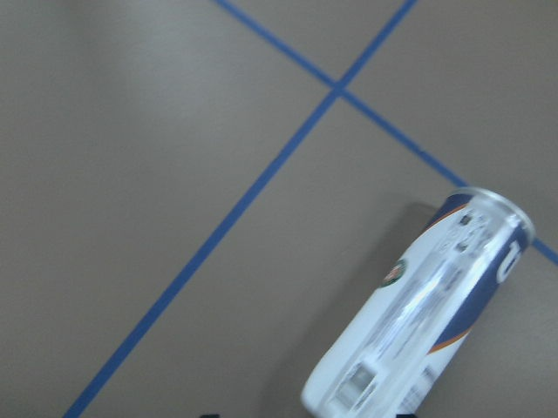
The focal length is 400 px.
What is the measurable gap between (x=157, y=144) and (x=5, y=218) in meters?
0.134

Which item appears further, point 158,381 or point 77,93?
point 77,93

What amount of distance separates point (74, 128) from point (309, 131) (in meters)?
0.206

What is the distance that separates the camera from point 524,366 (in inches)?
13.85

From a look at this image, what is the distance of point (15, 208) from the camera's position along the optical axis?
32.8cm

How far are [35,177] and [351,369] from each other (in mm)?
293

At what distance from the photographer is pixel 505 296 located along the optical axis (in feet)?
1.192

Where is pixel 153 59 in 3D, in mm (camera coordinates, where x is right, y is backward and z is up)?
(-114, -370, 138)

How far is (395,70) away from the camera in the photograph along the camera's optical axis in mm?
397

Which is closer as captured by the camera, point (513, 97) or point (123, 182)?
point (123, 182)

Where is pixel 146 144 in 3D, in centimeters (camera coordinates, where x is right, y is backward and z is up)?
(-11.6, -35.3, 5.8)

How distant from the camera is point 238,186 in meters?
0.355

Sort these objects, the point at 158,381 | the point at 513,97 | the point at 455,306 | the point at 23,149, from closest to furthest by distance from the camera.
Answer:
1. the point at 455,306
2. the point at 158,381
3. the point at 23,149
4. the point at 513,97

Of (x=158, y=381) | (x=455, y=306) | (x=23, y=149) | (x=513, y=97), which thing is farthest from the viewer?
(x=513, y=97)

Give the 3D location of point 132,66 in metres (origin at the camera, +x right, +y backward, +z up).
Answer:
(-0.132, -0.366, 0.131)

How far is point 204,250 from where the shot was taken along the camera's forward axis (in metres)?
0.340

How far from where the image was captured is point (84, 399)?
30.6 centimetres

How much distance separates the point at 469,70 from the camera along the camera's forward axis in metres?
0.407

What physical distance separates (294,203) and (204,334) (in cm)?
13.3

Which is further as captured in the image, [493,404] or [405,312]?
[493,404]

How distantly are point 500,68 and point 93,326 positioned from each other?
17.76 inches

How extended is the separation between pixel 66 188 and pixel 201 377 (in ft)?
0.625

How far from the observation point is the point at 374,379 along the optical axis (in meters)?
0.273
